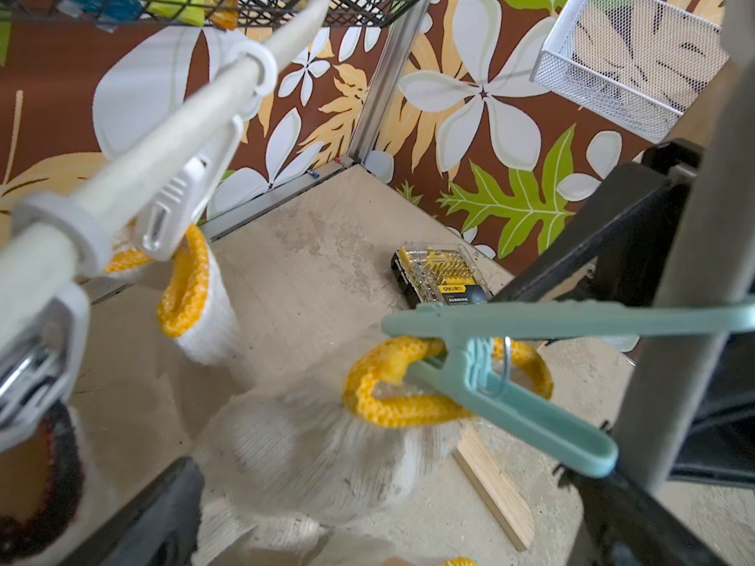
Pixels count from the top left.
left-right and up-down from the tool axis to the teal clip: 0.037 m right / 0.018 m up
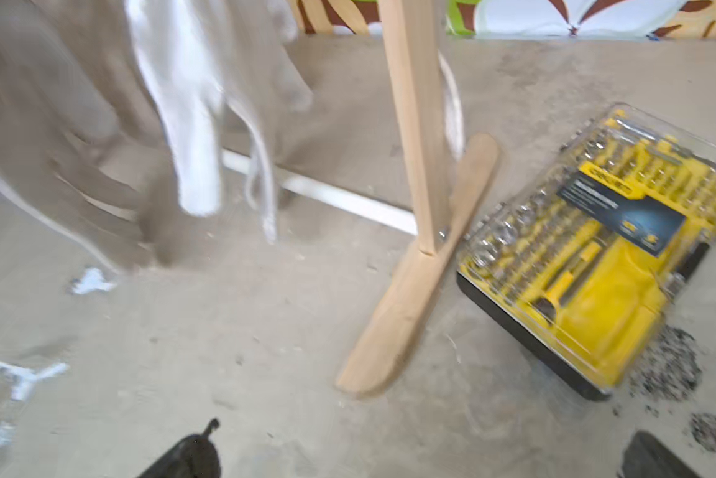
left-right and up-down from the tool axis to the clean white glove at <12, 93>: 0.231 m left / 0.041 m up
